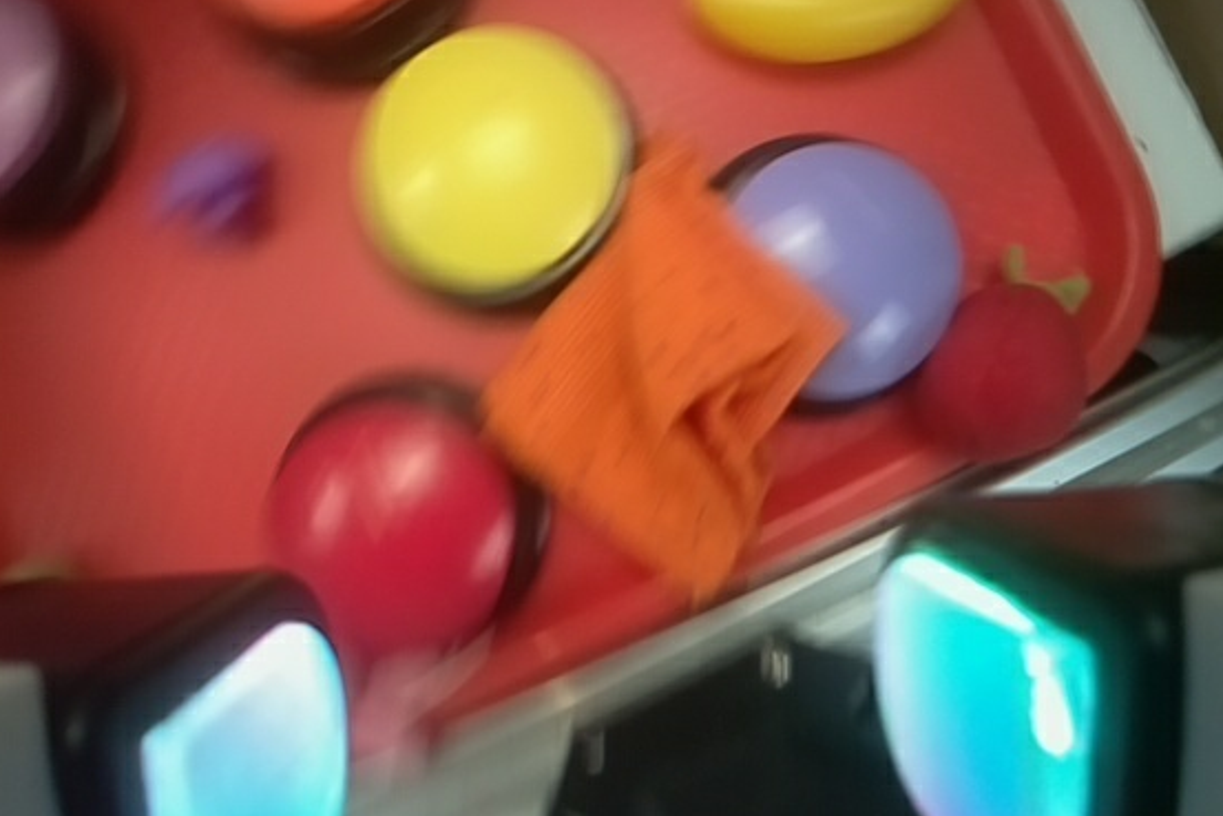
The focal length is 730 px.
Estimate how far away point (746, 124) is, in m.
0.235
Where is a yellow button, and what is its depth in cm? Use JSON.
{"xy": [496, 142], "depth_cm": 20.2}
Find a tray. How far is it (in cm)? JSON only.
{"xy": [138, 370], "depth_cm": 23.5}
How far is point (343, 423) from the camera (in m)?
0.208
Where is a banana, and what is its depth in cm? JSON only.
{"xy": [772, 16], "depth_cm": 22.0}
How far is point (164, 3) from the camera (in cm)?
23.8
